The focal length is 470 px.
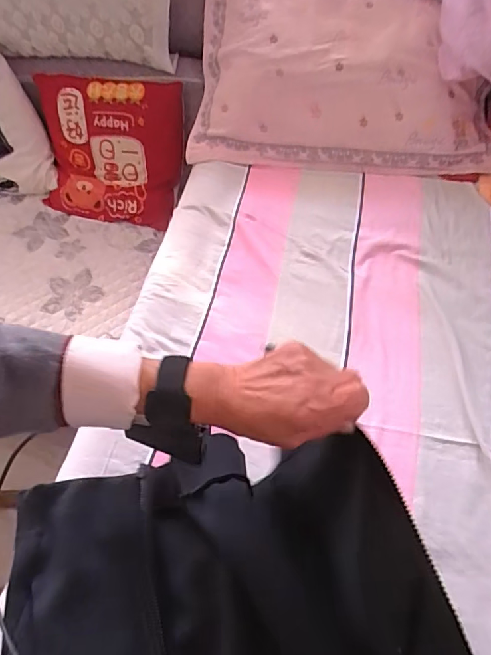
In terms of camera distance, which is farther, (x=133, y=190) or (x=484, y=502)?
(x=133, y=190)

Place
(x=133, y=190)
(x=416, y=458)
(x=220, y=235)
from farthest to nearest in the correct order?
1. (x=133, y=190)
2. (x=220, y=235)
3. (x=416, y=458)

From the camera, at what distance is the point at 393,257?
836mm

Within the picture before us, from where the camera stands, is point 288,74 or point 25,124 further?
point 25,124

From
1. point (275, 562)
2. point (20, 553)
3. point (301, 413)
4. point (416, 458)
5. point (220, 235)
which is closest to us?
point (301, 413)

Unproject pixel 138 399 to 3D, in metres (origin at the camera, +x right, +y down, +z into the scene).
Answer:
(-0.081, 0.055, 0.354)

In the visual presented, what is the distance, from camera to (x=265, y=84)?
3.075ft

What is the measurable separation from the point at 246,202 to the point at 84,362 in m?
0.661

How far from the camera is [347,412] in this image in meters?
0.349

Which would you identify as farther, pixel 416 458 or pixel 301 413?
pixel 416 458

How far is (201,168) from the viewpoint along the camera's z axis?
101.5cm

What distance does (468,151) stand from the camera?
0.937 m

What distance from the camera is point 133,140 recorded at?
1115 millimetres

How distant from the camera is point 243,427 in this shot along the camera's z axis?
36.4cm

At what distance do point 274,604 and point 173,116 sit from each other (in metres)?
1.008

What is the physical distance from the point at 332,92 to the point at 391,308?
1.479 ft

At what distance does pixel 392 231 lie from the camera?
87.2 centimetres

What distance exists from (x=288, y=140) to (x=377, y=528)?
2.500 feet

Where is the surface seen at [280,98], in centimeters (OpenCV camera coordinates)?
(6.8, -44.8, 92.5)

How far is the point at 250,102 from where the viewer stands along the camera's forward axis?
3.114 ft

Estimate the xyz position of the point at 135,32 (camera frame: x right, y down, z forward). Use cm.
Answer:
(-23.4, -62.7, 100.0)

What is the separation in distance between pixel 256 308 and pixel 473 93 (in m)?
0.639

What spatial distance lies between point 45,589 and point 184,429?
331 mm
